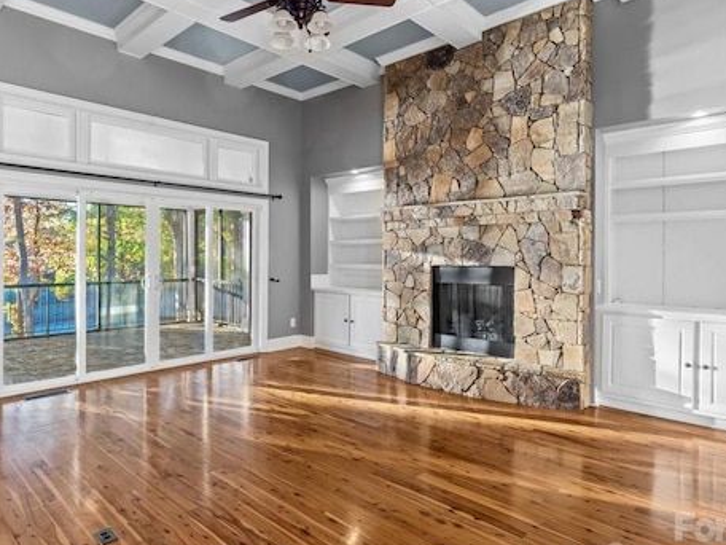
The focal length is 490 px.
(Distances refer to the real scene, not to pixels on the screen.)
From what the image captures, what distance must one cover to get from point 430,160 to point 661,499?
12.9ft

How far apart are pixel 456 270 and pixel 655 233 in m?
1.89

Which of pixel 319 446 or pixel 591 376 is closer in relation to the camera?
pixel 319 446

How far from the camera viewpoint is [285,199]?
7392mm

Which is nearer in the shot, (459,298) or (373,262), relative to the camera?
(459,298)

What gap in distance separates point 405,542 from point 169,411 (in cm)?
270

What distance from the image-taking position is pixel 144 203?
5.76 m

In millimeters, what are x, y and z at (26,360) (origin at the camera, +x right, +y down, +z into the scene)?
(-3567, 933, 5007)

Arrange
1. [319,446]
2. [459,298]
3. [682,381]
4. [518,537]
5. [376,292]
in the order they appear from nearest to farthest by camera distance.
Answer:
[518,537]
[319,446]
[682,381]
[459,298]
[376,292]

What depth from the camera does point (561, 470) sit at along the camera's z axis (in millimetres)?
3359

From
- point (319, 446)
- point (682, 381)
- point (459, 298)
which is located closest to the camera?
point (319, 446)

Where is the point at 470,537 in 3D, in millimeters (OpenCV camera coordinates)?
(526, 1317, 2524)

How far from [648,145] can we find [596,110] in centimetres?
56

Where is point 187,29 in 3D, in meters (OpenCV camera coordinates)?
(-1.92, -2.63, 5.20)

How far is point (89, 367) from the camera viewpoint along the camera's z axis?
17.6 feet

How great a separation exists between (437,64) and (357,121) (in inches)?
59.0

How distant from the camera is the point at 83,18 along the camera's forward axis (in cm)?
495

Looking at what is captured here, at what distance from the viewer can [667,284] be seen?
185 inches

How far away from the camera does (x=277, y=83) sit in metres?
7.00

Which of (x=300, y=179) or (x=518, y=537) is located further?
(x=300, y=179)

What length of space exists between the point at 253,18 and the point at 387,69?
1904 millimetres

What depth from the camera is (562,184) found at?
481 centimetres

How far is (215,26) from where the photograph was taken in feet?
15.3
